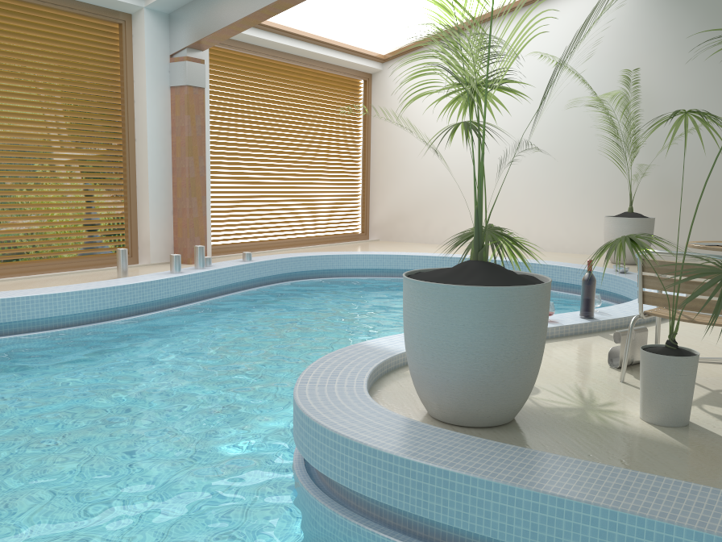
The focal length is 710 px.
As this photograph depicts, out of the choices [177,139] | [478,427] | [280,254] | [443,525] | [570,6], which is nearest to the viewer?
[443,525]

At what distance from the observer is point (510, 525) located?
2.36m

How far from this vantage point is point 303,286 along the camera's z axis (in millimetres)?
9030

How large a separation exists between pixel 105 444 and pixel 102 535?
3.21 feet

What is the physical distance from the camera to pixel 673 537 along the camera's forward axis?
6.88ft

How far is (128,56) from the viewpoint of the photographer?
8590mm

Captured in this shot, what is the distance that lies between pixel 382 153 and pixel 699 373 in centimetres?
947

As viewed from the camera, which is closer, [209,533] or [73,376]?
[209,533]

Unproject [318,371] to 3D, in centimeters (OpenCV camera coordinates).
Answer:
(-22, 52, 370)

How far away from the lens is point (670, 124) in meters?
10.4

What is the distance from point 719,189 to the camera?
10.1 meters

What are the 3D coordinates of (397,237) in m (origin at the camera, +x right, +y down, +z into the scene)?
(0.67, -0.61, 13.05)

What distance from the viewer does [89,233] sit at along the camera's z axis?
339 inches

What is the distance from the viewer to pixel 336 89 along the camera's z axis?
1253 cm

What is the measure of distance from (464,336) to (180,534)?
4.42 feet

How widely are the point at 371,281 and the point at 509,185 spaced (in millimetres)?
3546

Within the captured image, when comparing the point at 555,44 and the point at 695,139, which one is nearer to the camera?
the point at 695,139

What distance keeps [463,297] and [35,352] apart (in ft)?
12.6

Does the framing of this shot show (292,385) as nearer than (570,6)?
Yes

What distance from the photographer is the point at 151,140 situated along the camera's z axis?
869 cm

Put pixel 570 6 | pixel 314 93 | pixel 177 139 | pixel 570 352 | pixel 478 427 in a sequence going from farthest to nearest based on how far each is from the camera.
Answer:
pixel 314 93
pixel 570 6
pixel 177 139
pixel 570 352
pixel 478 427

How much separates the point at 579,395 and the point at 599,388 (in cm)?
20

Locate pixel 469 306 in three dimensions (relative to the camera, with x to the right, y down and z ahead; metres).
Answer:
(0.44, 0.14, 2.92)
